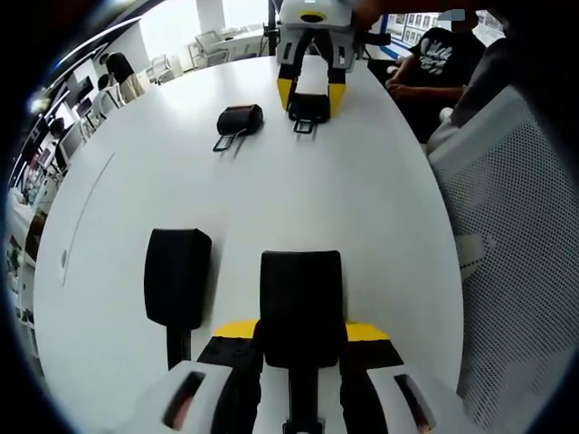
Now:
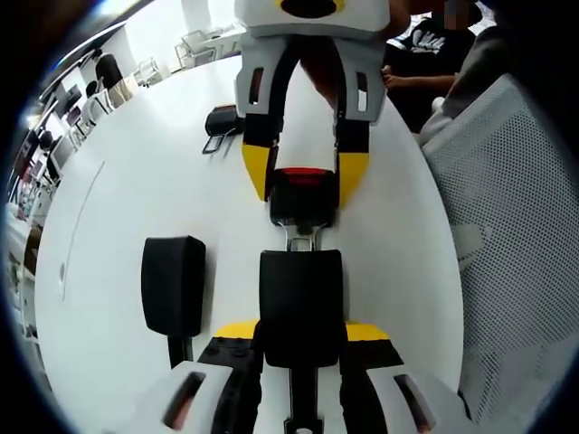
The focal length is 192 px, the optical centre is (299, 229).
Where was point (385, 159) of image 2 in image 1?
[392, 166]
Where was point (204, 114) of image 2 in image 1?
[216, 113]
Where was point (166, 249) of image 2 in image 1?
[172, 240]
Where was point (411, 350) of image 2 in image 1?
[410, 354]
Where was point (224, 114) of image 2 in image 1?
[237, 114]
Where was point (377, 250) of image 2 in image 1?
[381, 254]
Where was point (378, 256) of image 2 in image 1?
[382, 259]
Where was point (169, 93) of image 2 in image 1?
[181, 91]
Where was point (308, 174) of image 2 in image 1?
moved
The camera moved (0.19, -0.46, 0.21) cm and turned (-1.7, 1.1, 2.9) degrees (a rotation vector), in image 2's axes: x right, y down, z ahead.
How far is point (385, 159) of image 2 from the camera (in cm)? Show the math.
In image 1: (392, 166)
Lens distortion: too large to triangulate
Depth ~ 18.0 cm
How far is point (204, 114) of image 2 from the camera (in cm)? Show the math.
In image 1: (216, 113)
Lens distortion: too large to triangulate
Depth ~ 22.6 cm
